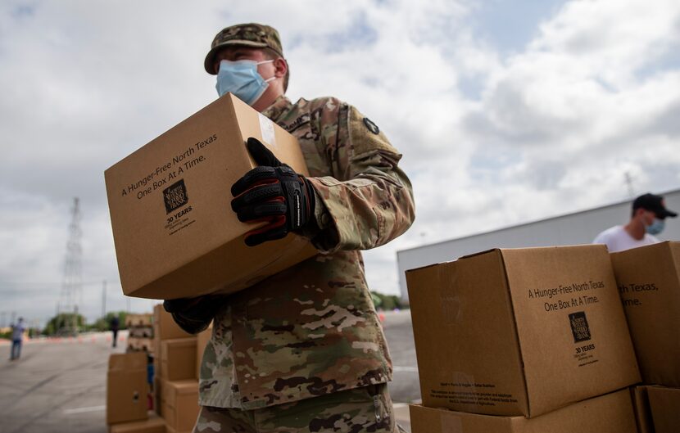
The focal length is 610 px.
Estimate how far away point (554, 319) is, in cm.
126.9
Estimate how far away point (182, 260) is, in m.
1.266
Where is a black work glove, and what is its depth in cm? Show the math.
Location: (271, 196)
Endpoints: (252, 137), (283, 236)
Size in the image = √((283 - 252)² + (236 - 137)²) = 104 px
Actual size ≈ 19.7 cm
Distance from the camera = focal length · actual size / size in the image = 610 · 19.7 / 104 = 115.5 cm
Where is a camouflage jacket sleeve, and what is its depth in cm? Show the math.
Location: (360, 185)
Endpoints: (348, 105), (366, 249)
Size in the image = √((366 - 348)² + (249 - 105)²) = 145 px
Actual size ≈ 32.2 cm
Distance from the camera = focal length · actual size / size in the image = 610 · 32.2 / 145 = 135.5 cm
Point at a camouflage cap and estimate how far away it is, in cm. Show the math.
Location: (243, 38)
Endpoints: (206, 56), (278, 32)
Size in the image = √((278 - 206)² + (56 - 32)²) = 76 px
Actual size ≈ 22.8 cm
Distance from the camera = focal length · actual size / size in the image = 610 · 22.8 / 76 = 183.0 cm
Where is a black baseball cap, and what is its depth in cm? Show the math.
Location: (653, 205)
Endpoints: (635, 199), (677, 215)
Size in the image = √((677 - 635)² + (215 - 199)²) = 45 px
Actual size ≈ 25.2 cm
Distance from the camera = focal length · actual size / size in the image = 610 · 25.2 / 45 = 341.6 cm
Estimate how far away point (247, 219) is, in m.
1.157
